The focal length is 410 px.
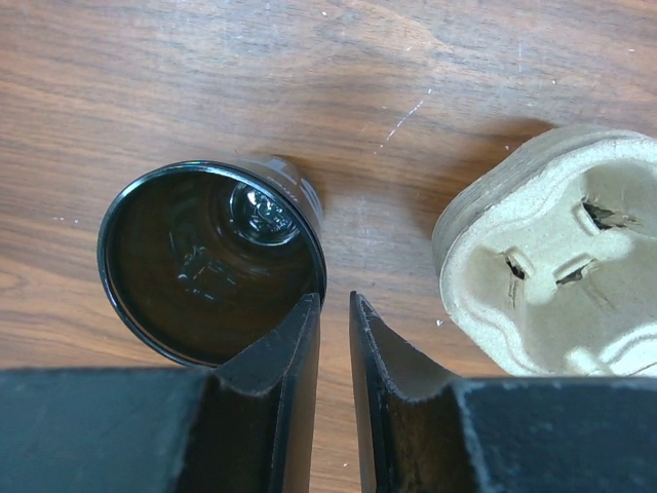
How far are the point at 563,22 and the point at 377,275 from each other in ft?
0.54

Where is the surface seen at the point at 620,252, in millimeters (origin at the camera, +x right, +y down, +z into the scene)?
(142, 0, 200)

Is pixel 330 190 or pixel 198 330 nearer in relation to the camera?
pixel 198 330

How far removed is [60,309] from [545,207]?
321 mm

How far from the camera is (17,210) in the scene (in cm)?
26.4

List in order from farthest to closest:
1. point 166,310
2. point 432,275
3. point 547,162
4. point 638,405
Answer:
point 432,275 → point 166,310 → point 547,162 → point 638,405

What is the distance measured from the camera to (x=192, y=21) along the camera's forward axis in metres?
0.21

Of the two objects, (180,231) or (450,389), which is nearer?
(450,389)

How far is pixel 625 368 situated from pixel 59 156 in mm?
329

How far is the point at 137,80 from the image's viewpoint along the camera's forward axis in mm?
224

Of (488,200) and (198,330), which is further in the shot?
(198,330)

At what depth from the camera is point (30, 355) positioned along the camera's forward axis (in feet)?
1.03

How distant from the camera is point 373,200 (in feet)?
0.78

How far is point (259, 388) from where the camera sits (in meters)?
0.07

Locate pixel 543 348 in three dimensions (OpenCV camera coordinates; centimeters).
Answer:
(10.2, 4.7, 19.7)

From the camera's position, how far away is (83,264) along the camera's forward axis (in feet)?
0.90

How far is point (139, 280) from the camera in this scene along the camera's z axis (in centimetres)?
17.2

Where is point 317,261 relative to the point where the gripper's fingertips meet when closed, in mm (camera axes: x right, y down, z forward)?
(-5, -15, -2)

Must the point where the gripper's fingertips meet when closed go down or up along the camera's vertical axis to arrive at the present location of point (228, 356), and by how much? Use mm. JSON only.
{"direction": "down", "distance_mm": 28}

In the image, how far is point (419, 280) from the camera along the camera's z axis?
0.26 m

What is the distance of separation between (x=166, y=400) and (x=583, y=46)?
241 mm

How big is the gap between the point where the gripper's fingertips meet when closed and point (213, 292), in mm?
80

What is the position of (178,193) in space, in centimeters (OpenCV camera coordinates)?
(-7.1, -2.6, 17.9)

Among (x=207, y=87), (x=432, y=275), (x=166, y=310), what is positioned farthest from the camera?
(x=432, y=275)

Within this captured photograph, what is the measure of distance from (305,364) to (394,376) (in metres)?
0.02

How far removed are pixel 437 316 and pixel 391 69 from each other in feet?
0.50

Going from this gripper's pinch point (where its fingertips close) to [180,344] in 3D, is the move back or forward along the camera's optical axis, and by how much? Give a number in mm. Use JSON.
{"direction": "forward", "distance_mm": 26}
